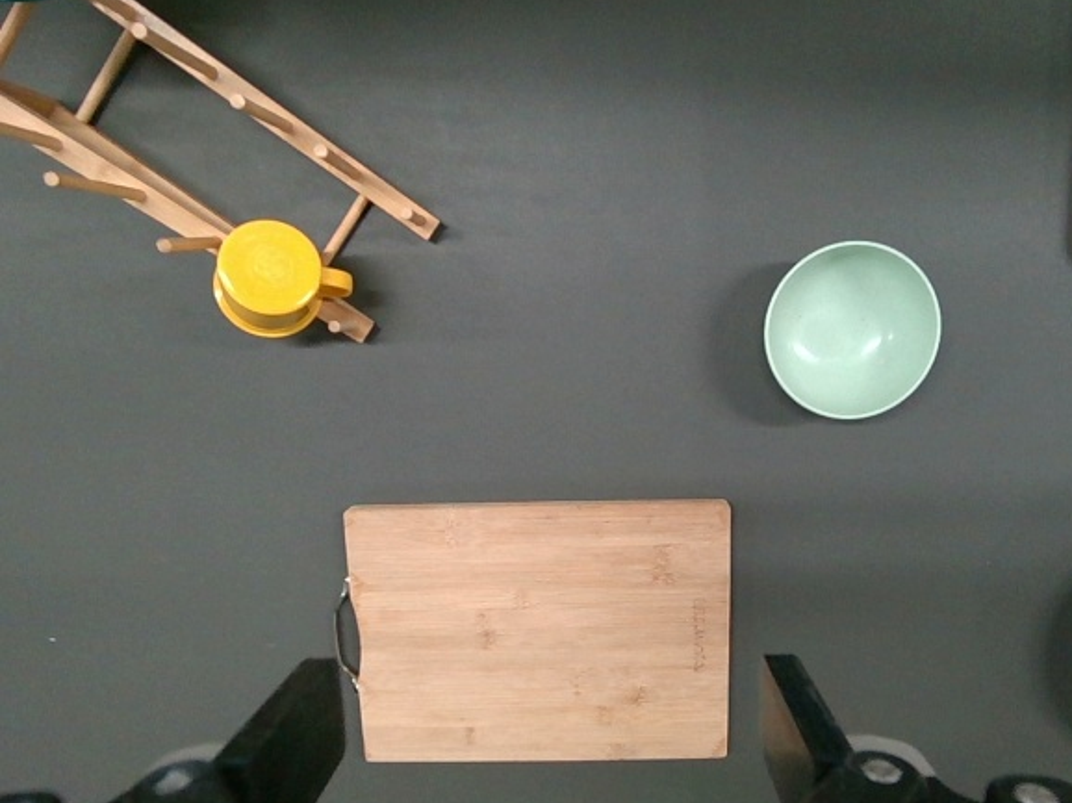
Input: Taking max over x of the image's centre point and the yellow cup near [273, 282], which would be picked, the object or the centre?
Output: the centre
Input: Suppose a fan blew on the pale green bowl near [850, 331] from the side that faces away from the centre of the picture. Which way would it get pushed, left or right?
Output: left
Input: If this photo were placed immediately to the right of another photo, would the pale green bowl near [850, 331] be closer to the join than to this photo's outer edge?
Output: no
